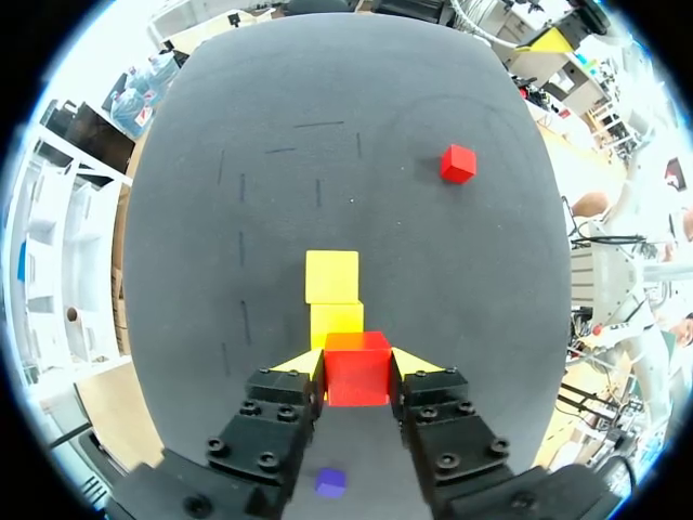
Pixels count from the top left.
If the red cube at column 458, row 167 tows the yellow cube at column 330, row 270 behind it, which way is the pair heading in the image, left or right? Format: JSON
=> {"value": "right"}
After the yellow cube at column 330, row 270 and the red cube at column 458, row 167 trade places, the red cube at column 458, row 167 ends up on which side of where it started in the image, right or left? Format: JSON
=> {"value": "left"}
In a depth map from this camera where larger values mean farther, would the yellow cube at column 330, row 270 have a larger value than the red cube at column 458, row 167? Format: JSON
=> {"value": "no"}
